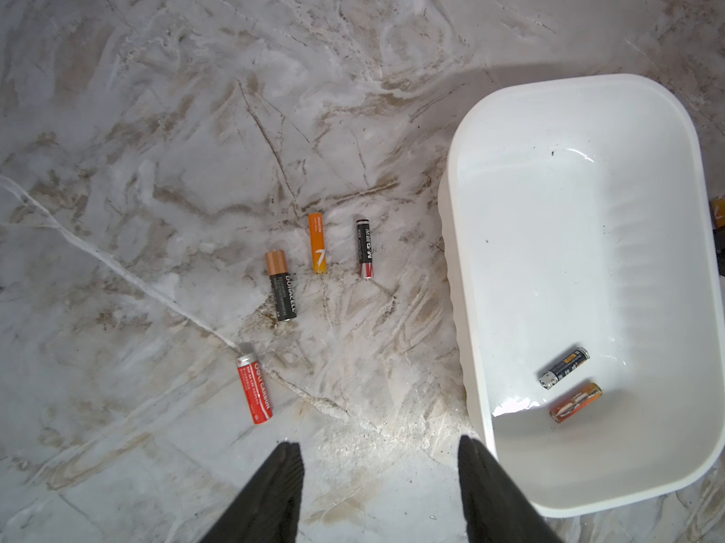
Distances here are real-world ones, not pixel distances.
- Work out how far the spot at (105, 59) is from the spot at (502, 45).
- 304 mm
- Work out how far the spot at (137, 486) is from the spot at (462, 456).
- 258 mm
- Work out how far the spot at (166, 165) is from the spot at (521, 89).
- 249 mm
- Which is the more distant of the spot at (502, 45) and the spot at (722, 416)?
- The spot at (502, 45)
